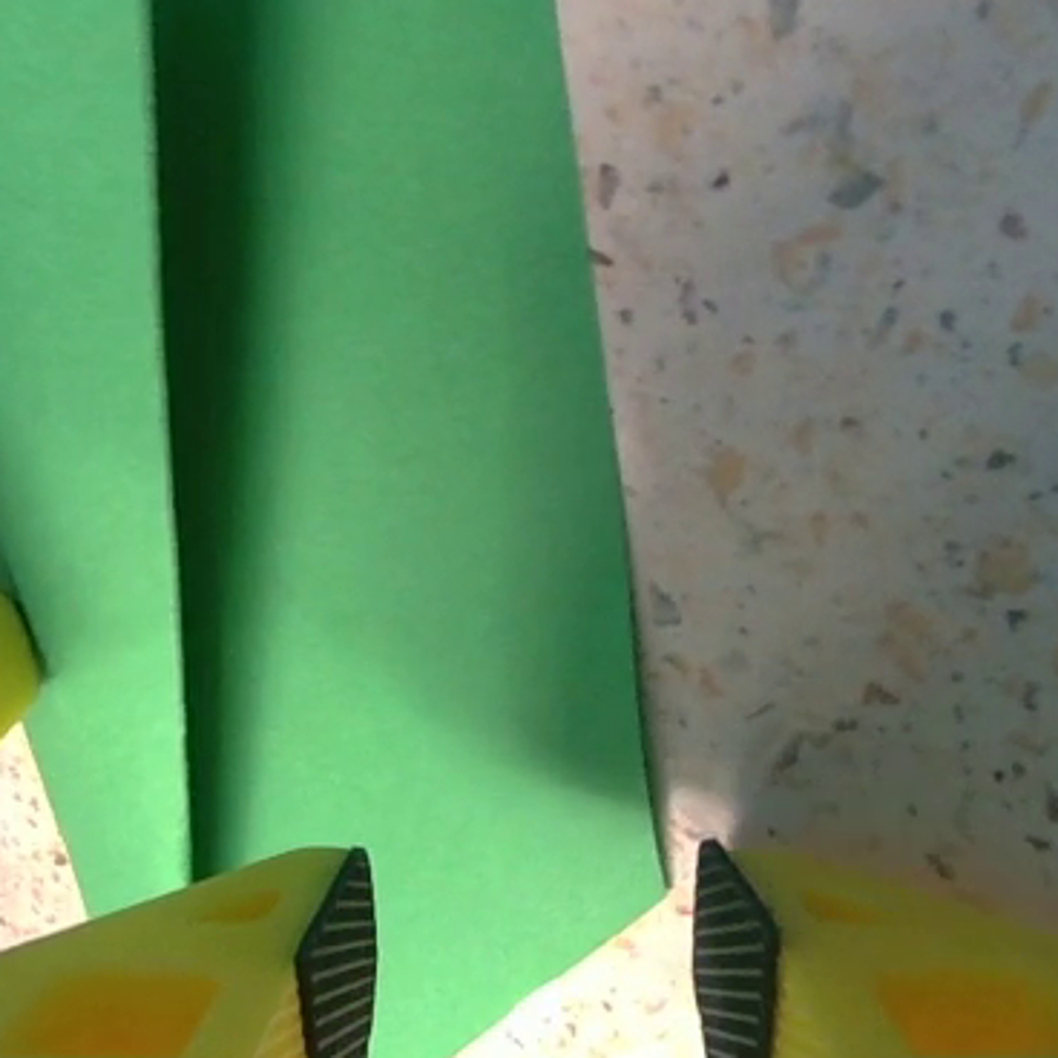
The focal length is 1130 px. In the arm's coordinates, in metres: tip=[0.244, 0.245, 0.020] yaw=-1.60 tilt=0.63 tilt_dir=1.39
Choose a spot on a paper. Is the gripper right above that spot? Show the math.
Paper: pixel (343, 360)
Going straight down, the gripper lands at: (612, 828)
Error right in the image ≈ -0.027 m
Error up in the image ≈ 0.040 m
Image right, in the arm's axes = (cos(yaw), sin(yaw)) = (cos(-1.60), sin(-1.60)) = (-0.029, -1.000)
Image up, in the arm's axes = (-sin(yaw), cos(yaw)) = (1.000, -0.029)
Move = error right × image right + error up × image up = -0.027 × (-0.029, -1.000) + 0.040 × (1.000, -0.029) = (0.041, 0.026) m
Goal = tip + move = (0.244, 0.245) + (0.041, 0.026) = (0.285, 0.271) m
Length of the move = √(0.041² + 0.026²) = 0.049 m
Lined up (within 0.02 m)? 0.049 ≥ 0.02, so no
